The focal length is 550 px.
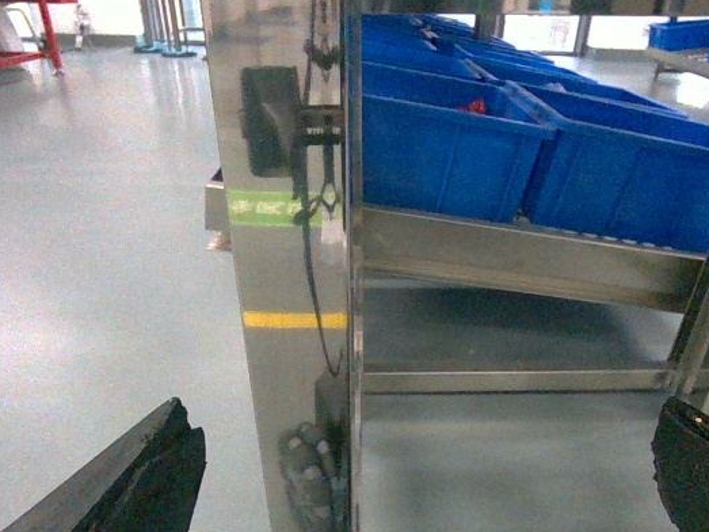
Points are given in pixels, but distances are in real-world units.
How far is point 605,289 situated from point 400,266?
342 mm

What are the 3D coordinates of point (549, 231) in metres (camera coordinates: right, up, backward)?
(0.312, 0.056, -0.869)

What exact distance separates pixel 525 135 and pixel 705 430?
77.9 centimetres

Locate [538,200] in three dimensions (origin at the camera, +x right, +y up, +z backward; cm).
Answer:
(29.3, 10.5, -86.6)

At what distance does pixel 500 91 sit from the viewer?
1.06m

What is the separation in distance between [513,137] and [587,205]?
0.18m

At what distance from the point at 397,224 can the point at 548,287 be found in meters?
0.27

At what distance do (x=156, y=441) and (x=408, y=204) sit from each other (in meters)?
0.80

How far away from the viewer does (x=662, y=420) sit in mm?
94

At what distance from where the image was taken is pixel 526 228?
0.85 meters

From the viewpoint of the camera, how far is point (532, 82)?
5.012ft

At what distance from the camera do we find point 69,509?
0.07 meters

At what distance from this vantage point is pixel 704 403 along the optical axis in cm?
83.0

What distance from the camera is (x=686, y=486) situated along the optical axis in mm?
88

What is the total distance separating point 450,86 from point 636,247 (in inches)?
18.80

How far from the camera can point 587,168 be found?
83.9cm

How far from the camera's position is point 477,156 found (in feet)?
2.71

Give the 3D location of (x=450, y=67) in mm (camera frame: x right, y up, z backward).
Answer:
(251, 519, -1449)
